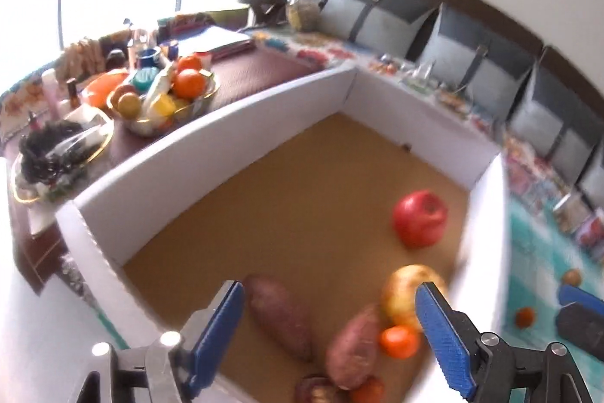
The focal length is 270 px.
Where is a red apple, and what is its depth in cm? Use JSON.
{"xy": [421, 213], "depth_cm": 28.4}
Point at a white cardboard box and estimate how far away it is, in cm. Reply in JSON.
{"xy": [117, 215], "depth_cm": 16.9}
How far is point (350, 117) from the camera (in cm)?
47.8
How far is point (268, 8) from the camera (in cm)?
106.2
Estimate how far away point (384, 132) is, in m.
0.468
